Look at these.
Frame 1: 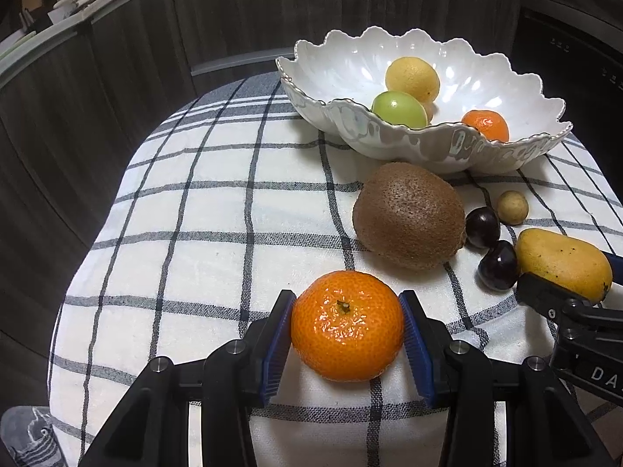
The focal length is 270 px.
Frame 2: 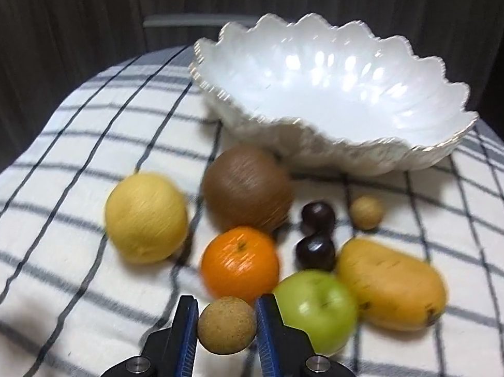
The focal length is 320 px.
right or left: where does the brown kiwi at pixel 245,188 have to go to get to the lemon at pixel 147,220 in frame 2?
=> left
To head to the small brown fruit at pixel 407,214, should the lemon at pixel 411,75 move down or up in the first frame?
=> down
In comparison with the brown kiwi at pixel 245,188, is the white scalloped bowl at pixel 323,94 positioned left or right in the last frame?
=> right
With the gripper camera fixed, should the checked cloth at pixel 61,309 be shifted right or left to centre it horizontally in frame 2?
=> right
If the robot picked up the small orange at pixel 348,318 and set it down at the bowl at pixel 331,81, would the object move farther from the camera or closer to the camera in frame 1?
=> farther
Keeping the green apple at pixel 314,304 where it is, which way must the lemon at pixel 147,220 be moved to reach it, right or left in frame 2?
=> right
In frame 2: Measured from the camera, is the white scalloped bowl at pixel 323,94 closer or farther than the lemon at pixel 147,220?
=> farther
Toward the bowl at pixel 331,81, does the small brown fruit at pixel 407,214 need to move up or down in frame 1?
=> up
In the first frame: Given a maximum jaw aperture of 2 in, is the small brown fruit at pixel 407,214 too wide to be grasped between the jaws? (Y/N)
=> Y.
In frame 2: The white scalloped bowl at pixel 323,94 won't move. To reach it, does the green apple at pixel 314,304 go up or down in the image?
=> up
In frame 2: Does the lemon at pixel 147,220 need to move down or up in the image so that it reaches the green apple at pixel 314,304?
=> down
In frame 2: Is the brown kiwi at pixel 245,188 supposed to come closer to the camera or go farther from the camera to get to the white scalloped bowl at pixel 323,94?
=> farther
